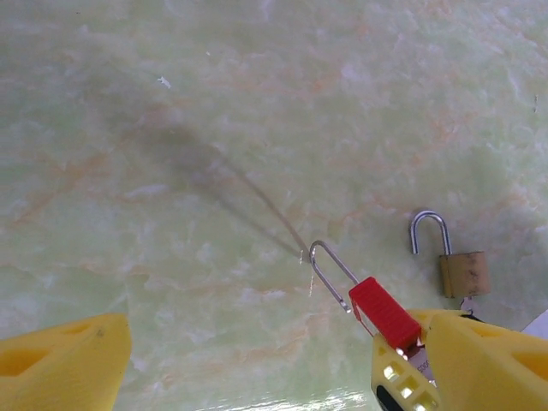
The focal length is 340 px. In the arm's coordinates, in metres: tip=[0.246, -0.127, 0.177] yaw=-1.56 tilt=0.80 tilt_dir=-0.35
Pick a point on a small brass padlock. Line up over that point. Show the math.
Small brass padlock: at (464, 273)
Where the gripper would land: (202, 292)
Error right in the image ≈ 0.233 m
Error up in the image ≈ 0.018 m
Image right, in the arm's axes = (cos(yaw), sin(yaw)) = (cos(-1.56), sin(-1.56)) = (0.011, -1.000)
Image up, in the arm's axes = (-sin(yaw), cos(yaw)) = (1.000, 0.011)
Move = error right × image right + error up × image up = 0.233 × (0.011, -1.000) + 0.018 × (1.000, 0.011) = (0.021, -0.233) m
Target = tip + move = (0.246, -0.127) + (0.021, -0.233) = (0.267, -0.360) m
Distance to move = √(0.021² + (-0.233)²) = 0.234 m
Lined up before moving (within 0.02 m)? 0.234 ≥ 0.02, so no
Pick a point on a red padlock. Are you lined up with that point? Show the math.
Red padlock: at (384, 310)
Where the gripper would land: (202, 292)
Error right in the image ≈ 0.102 m
Error up in the image ≈ -0.008 m
Image right, in the arm's axes = (cos(yaw), sin(yaw)) = (cos(-1.56), sin(-1.56)) = (0.011, -1.000)
Image up, in the arm's axes = (-sin(yaw), cos(yaw)) = (1.000, 0.011)
Move = error right × image right + error up × image up = 0.102 × (0.011, -1.000) + (-0.008) × (1.000, 0.011) = (-0.007, -0.102) m
Target = tip + move = (0.246, -0.127) + (-0.007, -0.102) = (0.239, -0.229) m
Distance to move = √((-0.007)² + (-0.102)²) = 0.102 m
Lined up (within 0.02 m)? 0.102 ≥ 0.02, so no
